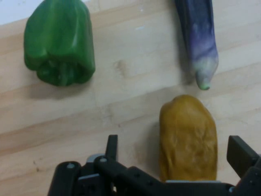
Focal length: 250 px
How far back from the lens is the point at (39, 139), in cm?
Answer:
26.7 centimeters
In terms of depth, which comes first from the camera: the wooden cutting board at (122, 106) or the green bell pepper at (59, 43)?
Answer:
The green bell pepper
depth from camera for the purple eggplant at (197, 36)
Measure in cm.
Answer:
25.7 centimeters
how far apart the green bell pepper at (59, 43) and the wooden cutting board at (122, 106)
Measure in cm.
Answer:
9.3 centimeters
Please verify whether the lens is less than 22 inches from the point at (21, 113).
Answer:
Yes
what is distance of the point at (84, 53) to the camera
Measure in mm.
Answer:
240 millimeters
